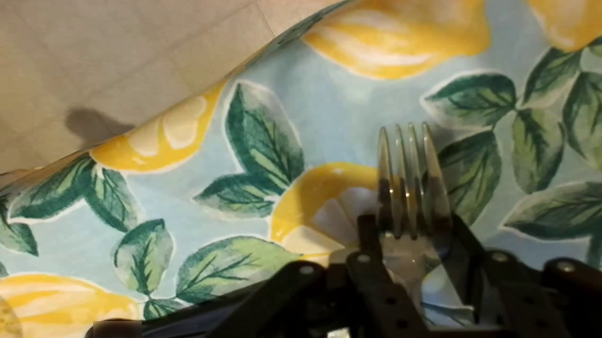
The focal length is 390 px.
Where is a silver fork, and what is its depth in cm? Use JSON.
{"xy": [413, 213], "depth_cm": 15.1}
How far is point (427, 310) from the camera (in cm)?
18.5
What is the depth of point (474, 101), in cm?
14.7
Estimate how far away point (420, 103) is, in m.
0.147
